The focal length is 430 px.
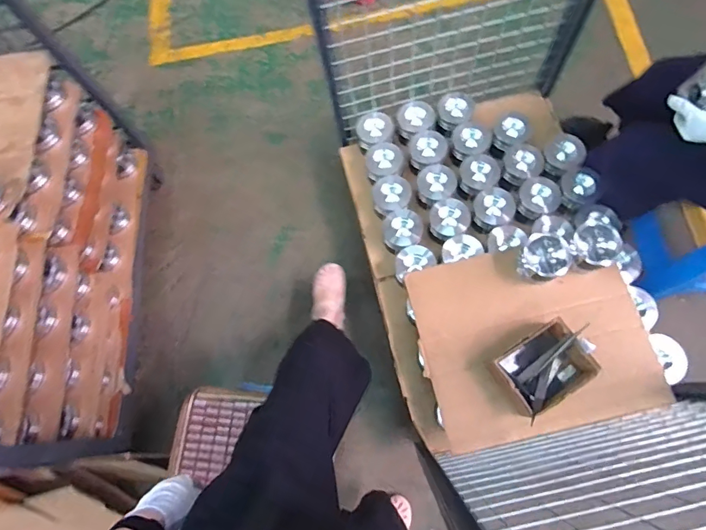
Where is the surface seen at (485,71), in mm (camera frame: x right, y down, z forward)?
(393, -573, 1270)

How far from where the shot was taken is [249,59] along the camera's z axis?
182.9 cm

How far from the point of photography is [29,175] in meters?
1.021

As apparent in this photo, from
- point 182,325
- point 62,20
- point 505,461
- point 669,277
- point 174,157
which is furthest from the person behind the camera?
point 62,20

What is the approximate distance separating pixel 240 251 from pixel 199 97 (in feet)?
2.354

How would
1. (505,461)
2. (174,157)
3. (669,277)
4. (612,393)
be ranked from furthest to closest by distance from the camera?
(174,157) > (669,277) > (612,393) > (505,461)

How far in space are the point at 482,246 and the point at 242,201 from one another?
3.036ft

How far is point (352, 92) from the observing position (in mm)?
1225

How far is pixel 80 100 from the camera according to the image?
4.109ft

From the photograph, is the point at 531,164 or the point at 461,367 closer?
the point at 461,367

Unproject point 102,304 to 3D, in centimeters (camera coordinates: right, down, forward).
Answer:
(-73.7, 11.8, 126.5)

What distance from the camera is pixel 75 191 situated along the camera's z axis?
1.210 meters

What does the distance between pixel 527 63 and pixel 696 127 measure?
0.547 meters

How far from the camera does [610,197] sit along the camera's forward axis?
1.149m

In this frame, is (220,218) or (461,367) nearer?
(461,367)

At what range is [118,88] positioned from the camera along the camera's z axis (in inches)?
72.87

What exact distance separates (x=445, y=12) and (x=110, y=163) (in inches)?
42.43

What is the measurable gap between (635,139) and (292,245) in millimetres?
1074

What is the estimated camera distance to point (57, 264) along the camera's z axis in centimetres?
110.5

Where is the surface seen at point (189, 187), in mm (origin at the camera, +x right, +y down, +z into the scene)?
(-642, -305, 1682)

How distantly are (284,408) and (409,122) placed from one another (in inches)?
38.14

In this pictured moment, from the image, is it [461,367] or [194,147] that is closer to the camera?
[461,367]

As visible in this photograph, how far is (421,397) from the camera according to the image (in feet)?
3.697
